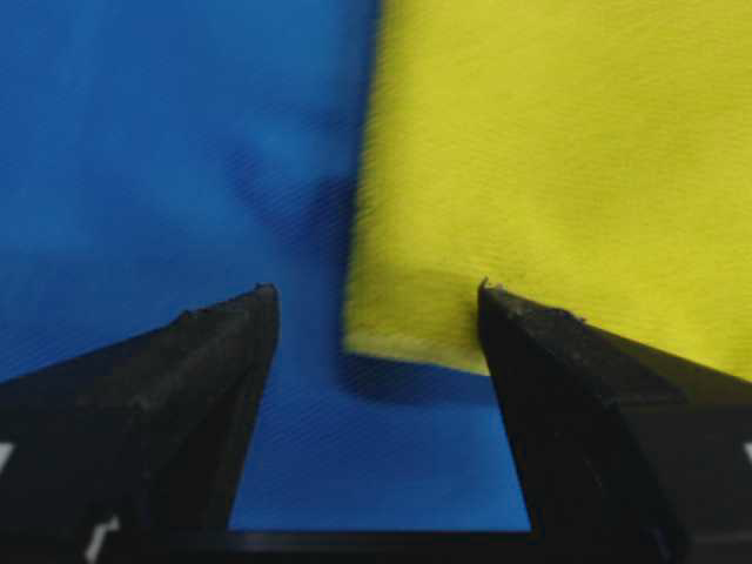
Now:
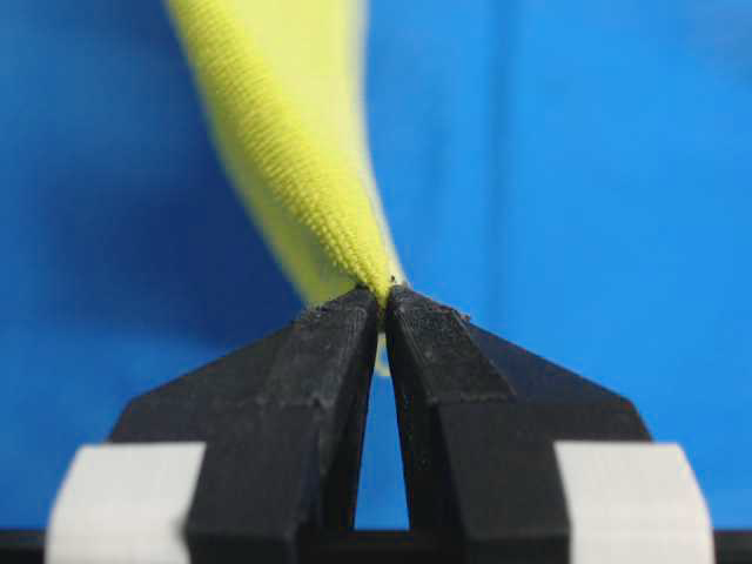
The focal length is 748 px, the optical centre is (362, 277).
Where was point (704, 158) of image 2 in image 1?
out of view
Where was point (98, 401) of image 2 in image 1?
[198, 206]
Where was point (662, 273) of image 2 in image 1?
out of view
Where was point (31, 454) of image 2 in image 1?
[84, 274]
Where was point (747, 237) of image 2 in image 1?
out of view
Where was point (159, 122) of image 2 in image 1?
out of view
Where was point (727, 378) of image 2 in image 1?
out of view
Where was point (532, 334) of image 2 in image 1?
out of view
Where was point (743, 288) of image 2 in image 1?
out of view
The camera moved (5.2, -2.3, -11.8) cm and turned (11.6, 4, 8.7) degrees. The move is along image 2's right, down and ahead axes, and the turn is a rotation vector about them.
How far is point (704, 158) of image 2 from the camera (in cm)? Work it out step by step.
Same point in image 1: out of view, so can't triangulate
Depth ≈ 36.9 cm
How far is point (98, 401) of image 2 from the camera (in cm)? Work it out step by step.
Same point in image 1: (198, 206)
Lens distortion: small
With the camera's turn undone = (198, 206) rotated by (-11.6, -4, -8.7) degrees = (144, 388)
Disparity in x = 144 - 98 = 46 px
Pixels from centre = 144 - 362 = -218 px
Depth = (focal length * move right - pixels from centre * move ahead) / disparity = (748 * 5.2 - (-218) * (-11.8)) / 46 = (3889.6 - 2572.4) / 46 = 1317.2 / 46 = 28.6 cm
